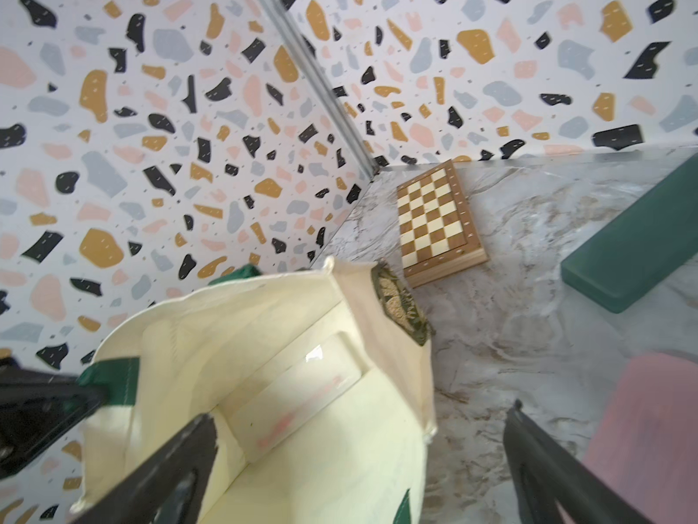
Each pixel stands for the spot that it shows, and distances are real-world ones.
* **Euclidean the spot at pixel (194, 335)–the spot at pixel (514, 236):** 16.7 inches
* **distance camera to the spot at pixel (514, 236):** 16.3 inches
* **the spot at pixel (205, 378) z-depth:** 14.3 inches
